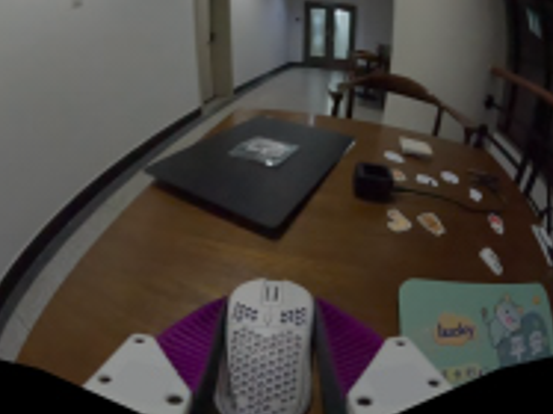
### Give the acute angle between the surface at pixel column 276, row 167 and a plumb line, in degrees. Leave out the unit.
87

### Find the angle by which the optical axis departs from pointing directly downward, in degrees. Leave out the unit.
52

